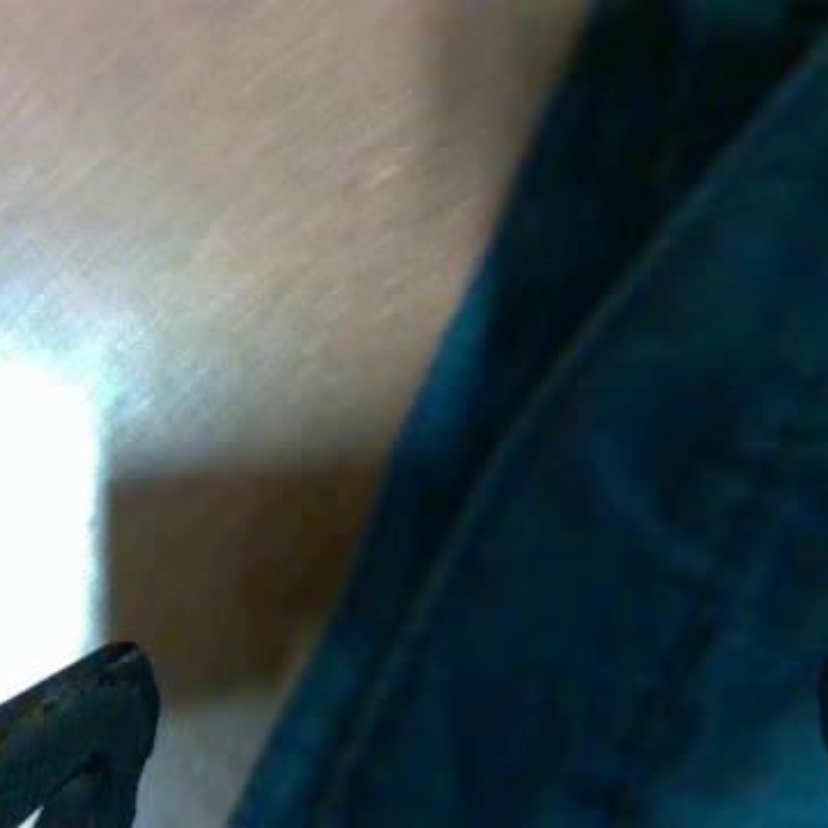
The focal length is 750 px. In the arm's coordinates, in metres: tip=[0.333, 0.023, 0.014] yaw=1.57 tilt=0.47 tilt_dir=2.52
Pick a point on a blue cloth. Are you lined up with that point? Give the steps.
Blue cloth: at (815, 410)
Going straight down, the gripper lands at: (435, 609)
Error right in the picture ~ 0.069 m
Error up in the picture ~ 0.032 m
Picture right, in the arm's axes = (cos(yaw), sin(yaw)) = (cos(1.57), sin(1.57)) = (0.001, 1.000)
Picture up, in the arm's axes = (-sin(yaw), cos(yaw)) = (-1.000, 0.001)
Move = error right * picture right + error up * picture up = 0.069 * (0.001, 1.000) + 0.032 * (-1.000, 0.001) = (-0.032, 0.069) m
New position = tip + move = (0.333, 0.023) + (-0.032, 0.069) = (0.301, 0.092) m
Length of the move = sqrt((-0.032)**2 + 0.069**2) = 0.076 m
Lined up (within 0.02 m)? 0.076 >= 0.02, so no
